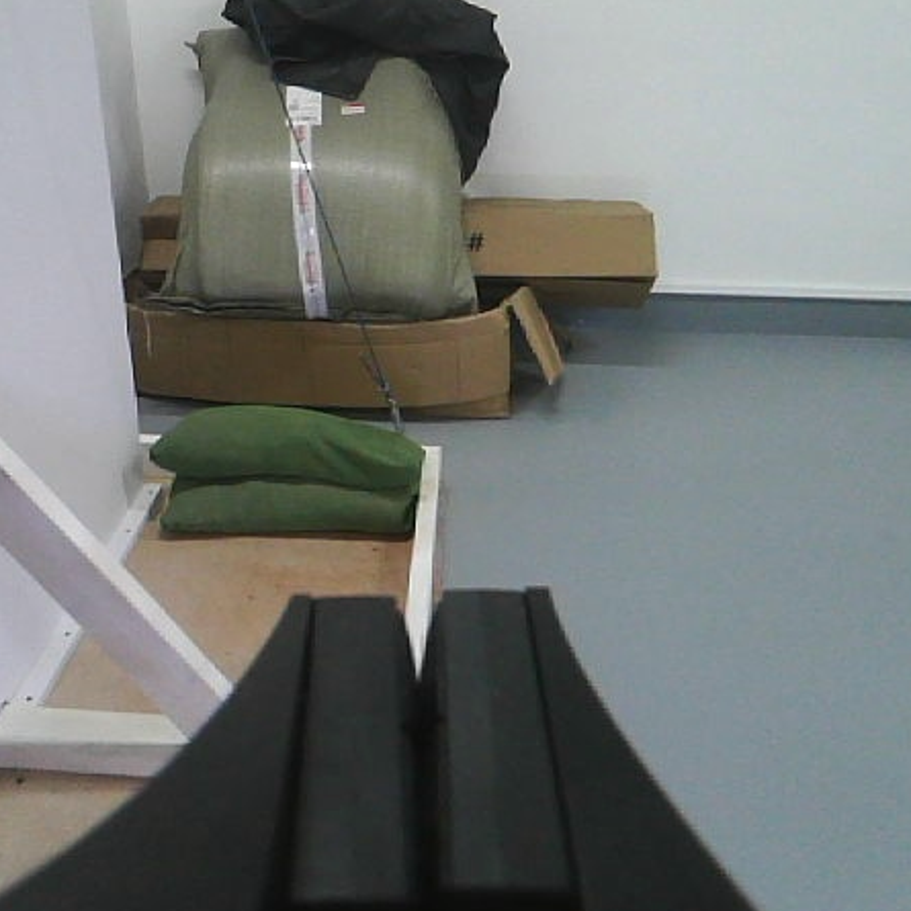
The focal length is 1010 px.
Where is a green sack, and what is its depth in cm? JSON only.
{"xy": [222, 441], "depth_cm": 174.7}
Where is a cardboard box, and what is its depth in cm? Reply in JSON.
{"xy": [576, 250], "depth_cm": 233.2}
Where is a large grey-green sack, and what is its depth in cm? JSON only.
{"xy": [385, 158], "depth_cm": 206.9}
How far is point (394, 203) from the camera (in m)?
2.050
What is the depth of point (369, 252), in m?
2.039
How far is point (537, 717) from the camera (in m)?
0.100
